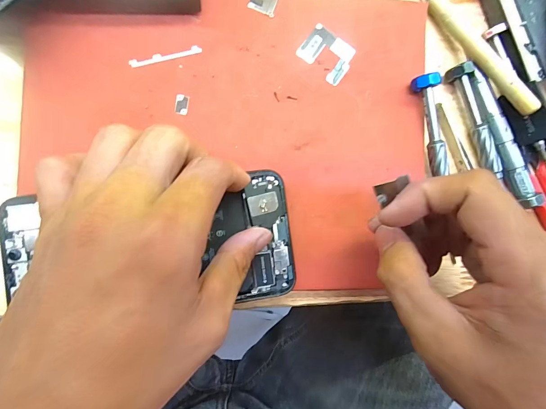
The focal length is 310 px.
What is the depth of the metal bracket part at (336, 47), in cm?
19.8
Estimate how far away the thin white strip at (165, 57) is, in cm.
18.4
